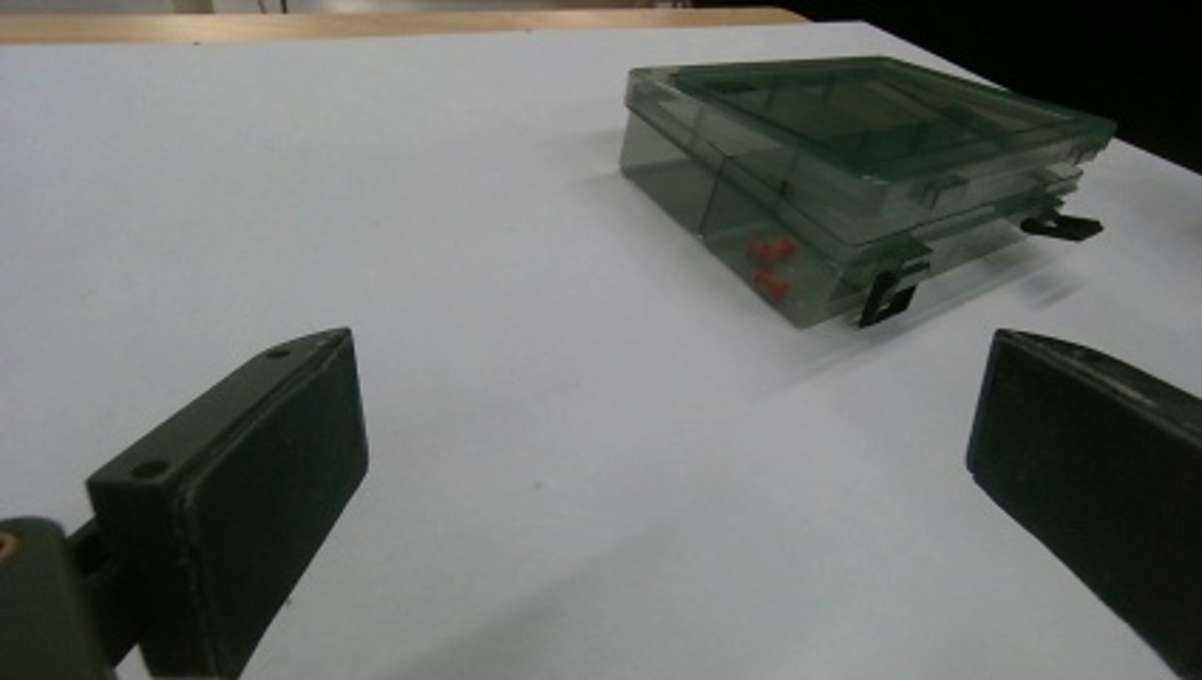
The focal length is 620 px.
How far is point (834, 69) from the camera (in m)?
0.350
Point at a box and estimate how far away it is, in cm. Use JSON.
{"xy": [854, 171], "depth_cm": 20.8}
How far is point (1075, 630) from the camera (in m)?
0.168
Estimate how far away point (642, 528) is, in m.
0.167
